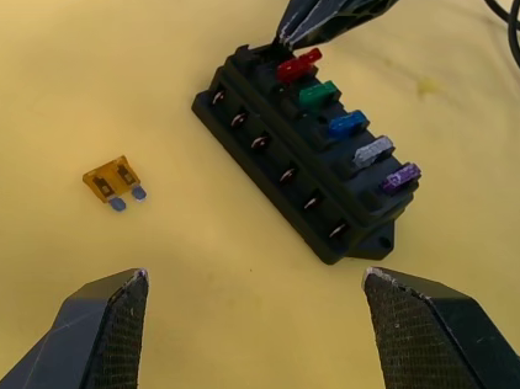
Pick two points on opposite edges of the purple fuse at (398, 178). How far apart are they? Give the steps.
Actual span ≈ 1.5 cm
Endpoints: (382, 188), (417, 168)
Span in pixels = sqrt((417 - 382)^2 + (188 - 168)^2) = 40 px
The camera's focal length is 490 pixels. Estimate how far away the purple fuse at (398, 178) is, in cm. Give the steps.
Depth = focal length * actual span / span in pixels = 490 * 1.5 / 40 = 18.4 cm
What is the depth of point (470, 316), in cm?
7.1
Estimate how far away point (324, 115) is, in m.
0.185
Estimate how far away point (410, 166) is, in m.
0.179
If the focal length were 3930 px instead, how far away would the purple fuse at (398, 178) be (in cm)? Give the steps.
Depth = focal length * actual span / span in pixels = 3930 * 1.5 / 40 = 147.4 cm
